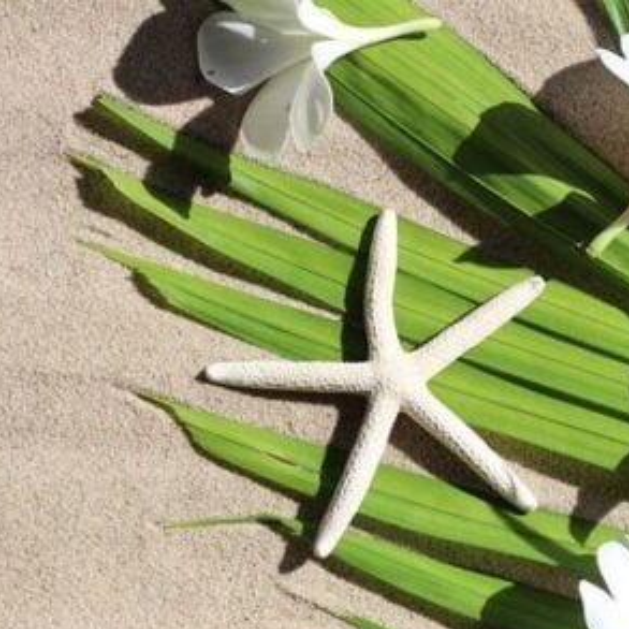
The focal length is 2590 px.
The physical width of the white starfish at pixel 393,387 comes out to 111 mm.
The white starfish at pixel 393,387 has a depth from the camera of 839 mm.
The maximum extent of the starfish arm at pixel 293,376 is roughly 54 mm.
